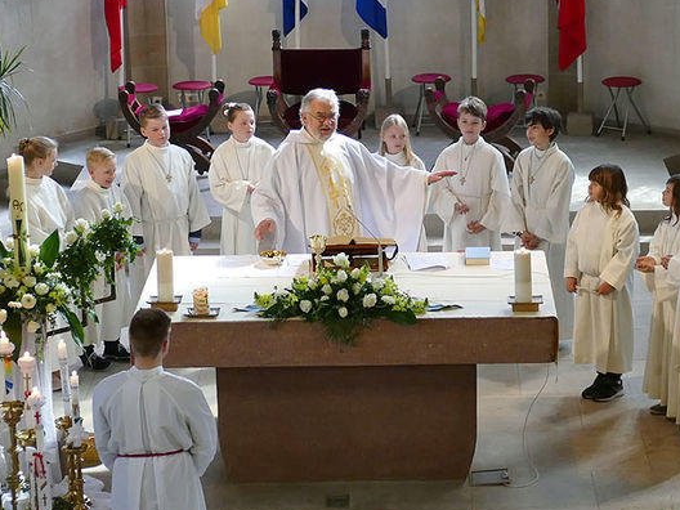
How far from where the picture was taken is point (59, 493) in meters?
8.58

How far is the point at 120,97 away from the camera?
14.2 meters

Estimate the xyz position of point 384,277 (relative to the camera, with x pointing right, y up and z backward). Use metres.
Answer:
(0.22, -0.11, -8.34)

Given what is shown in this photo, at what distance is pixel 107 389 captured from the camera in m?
6.99

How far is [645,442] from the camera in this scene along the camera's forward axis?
30.4 ft

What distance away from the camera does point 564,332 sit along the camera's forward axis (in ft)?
36.1

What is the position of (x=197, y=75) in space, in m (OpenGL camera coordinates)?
(-1.36, 1.72, -16.20)

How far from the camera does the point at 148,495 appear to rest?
7078 millimetres

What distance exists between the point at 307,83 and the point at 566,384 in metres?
5.39

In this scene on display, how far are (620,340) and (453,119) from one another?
4.29 metres

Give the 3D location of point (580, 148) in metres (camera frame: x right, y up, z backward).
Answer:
(2.15, 0.95, -15.07)

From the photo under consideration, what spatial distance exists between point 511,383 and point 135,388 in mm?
3843

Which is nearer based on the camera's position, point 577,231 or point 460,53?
point 577,231

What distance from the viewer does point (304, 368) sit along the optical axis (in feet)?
28.5

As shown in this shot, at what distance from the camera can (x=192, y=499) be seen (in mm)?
7129

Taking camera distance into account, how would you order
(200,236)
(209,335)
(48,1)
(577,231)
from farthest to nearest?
1. (48,1)
2. (200,236)
3. (577,231)
4. (209,335)

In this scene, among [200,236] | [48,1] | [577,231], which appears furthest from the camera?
[48,1]

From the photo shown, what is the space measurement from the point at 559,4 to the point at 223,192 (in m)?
5.23

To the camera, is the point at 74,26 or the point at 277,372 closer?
the point at 277,372

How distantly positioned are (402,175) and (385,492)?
6.94 feet

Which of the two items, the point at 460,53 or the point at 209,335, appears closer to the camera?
the point at 209,335

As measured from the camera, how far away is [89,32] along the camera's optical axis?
15.7 meters

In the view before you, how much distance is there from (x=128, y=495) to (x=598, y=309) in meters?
3.69
